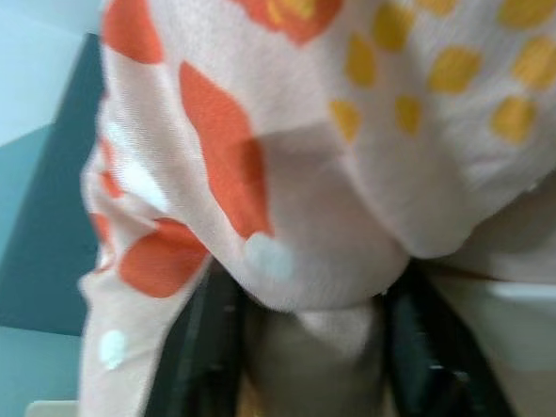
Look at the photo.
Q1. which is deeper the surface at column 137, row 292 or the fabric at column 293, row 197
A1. surface at column 137, row 292

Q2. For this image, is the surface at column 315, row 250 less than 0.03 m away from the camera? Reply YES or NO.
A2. NO

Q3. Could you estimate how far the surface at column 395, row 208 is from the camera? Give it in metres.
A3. 0.063

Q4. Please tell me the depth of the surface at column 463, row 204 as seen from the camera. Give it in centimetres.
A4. 6.6

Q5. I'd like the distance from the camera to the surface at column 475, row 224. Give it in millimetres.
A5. 70

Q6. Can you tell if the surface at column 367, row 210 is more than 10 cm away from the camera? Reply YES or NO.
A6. NO

